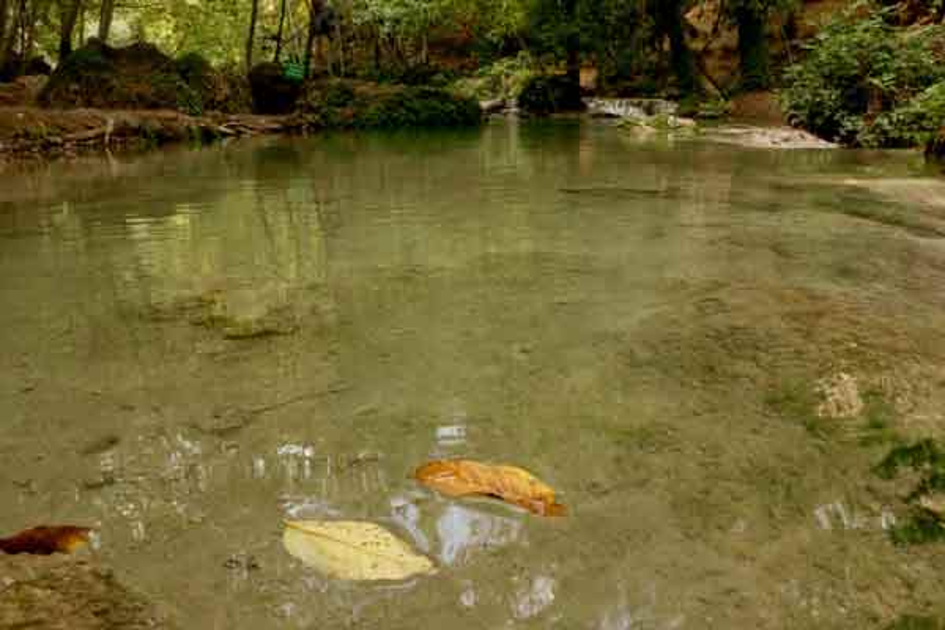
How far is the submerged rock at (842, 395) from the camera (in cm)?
147.4
